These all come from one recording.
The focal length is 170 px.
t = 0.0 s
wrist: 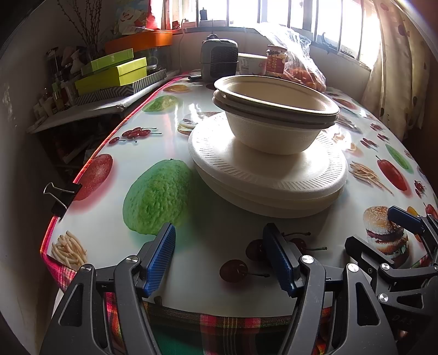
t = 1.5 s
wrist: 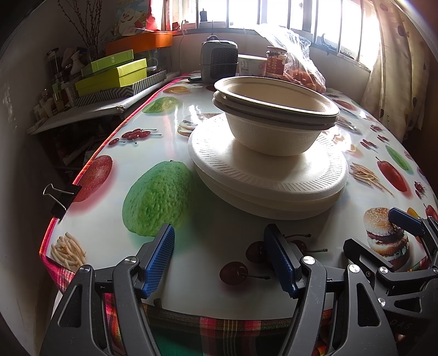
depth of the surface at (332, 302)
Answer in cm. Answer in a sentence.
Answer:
The camera is 7.8 cm from the surface at (332, 302).
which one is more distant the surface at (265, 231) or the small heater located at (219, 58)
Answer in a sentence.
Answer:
I think the small heater located at (219, 58).
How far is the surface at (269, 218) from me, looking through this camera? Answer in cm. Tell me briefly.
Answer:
Around 12.1 cm.
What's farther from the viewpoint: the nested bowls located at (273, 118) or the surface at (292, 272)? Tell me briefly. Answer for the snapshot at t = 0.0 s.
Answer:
The nested bowls located at (273, 118), I'd say.
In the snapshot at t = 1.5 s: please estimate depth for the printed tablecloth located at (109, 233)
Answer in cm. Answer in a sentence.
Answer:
The depth is 12.0 cm.
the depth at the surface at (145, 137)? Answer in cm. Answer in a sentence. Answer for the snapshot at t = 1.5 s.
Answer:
The camera is 22.1 cm from the surface at (145, 137).
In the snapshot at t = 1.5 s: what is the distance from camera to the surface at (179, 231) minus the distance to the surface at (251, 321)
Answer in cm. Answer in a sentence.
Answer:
The surface at (179, 231) is 4.6 cm farther back.
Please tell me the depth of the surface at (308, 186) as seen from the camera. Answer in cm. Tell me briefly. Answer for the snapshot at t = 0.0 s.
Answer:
11.4 cm, roughly.
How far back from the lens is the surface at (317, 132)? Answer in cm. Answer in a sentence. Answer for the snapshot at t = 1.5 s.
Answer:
It's 11.7 cm away.
